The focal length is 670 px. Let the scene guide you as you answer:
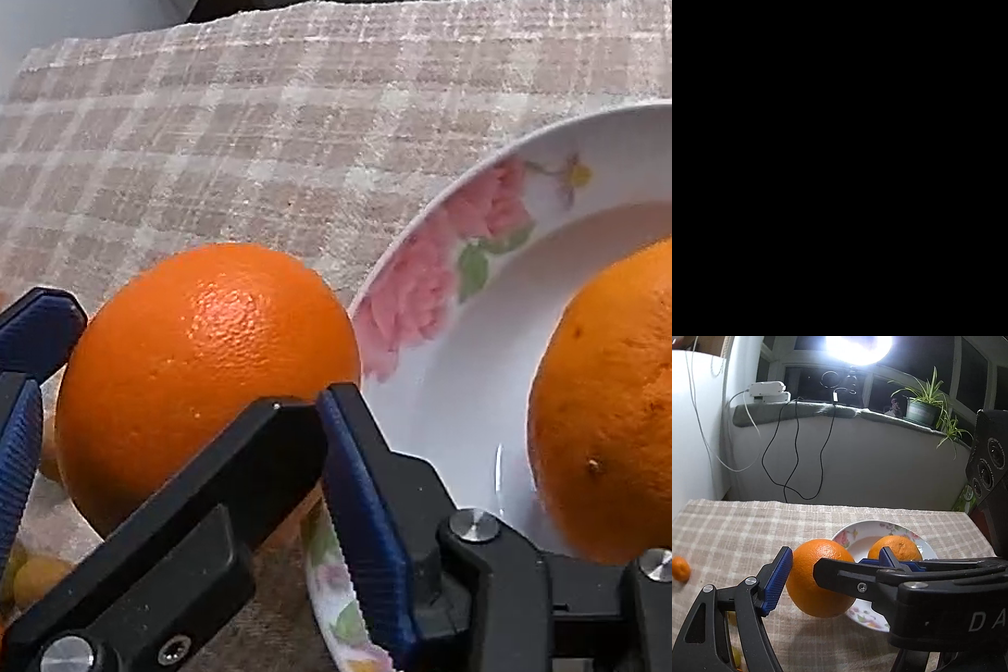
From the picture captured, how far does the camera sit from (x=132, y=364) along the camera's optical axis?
0.126 m

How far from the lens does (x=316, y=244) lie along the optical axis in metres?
0.243

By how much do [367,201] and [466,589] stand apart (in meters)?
0.180

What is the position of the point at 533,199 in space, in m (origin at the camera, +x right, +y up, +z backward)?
(0.058, 0.036, -0.184)

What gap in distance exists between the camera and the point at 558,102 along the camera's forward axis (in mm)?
222

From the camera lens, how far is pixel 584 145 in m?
0.177

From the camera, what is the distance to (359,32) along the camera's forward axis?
0.909 feet

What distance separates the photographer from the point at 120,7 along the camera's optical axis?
0.501 m

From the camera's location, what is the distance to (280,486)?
0.332 feet

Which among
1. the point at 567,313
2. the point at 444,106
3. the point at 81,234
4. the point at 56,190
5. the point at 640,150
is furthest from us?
the point at 56,190

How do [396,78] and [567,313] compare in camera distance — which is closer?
[567,313]

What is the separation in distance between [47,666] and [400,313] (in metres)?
0.138

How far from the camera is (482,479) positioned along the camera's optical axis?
18.0 centimetres

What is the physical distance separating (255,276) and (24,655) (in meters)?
0.087

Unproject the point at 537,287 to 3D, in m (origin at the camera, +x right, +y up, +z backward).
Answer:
(0.058, 0.012, -0.187)

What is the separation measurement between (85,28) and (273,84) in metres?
0.291

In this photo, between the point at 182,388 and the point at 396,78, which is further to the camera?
the point at 396,78

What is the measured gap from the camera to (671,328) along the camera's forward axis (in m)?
0.118

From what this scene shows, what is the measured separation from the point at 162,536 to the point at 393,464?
3.5 cm

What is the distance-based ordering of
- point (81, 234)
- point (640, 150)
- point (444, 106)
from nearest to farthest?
point (640, 150) < point (444, 106) < point (81, 234)

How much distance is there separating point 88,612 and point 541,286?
15.0cm

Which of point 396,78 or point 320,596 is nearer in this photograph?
point 320,596

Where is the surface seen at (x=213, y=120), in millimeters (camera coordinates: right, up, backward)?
(-55, 99, -294)
